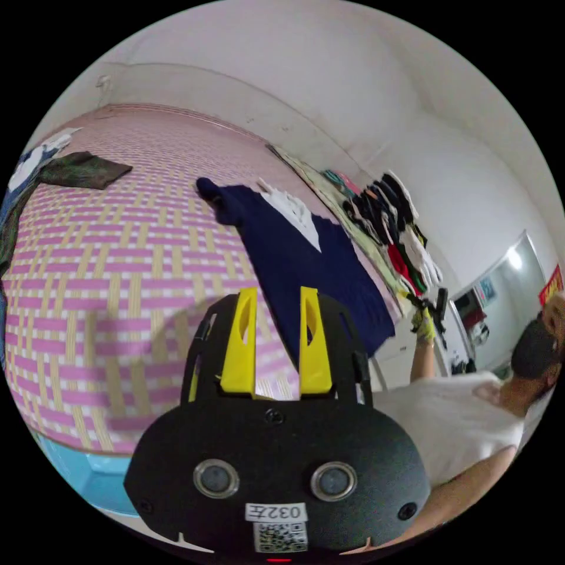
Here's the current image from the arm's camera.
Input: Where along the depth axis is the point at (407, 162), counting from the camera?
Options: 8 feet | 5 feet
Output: 5 feet
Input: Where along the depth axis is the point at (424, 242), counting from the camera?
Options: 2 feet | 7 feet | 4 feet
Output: 4 feet
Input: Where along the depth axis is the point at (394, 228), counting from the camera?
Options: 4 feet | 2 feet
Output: 4 feet
